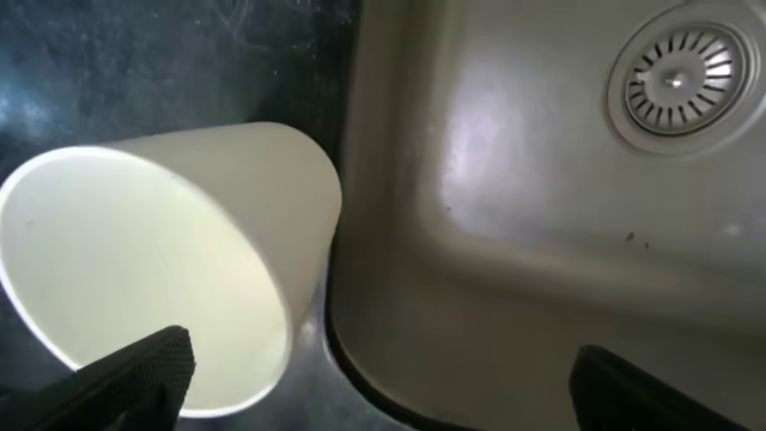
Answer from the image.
[request] How far forward, along the gripper's axis, is the round drain at (685, 79) from the tips of the jaws (millimeters)?
[reply] 245 millimetres.
[request] What is the lateral distance, with direction, from the gripper tips to the round drain at (685, 79) (millimeters)?
[reply] Right: 226 millimetres.
